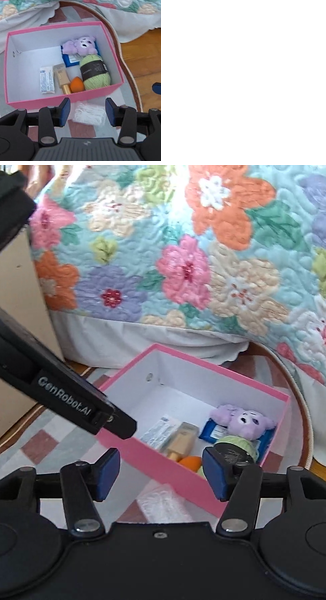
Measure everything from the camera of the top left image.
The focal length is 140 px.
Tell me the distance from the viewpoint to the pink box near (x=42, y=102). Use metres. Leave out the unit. 0.300
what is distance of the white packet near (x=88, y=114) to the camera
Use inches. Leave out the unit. 14.1
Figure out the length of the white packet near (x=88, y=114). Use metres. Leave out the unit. 0.087
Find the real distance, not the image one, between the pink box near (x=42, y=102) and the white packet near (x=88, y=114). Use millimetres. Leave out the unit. 132
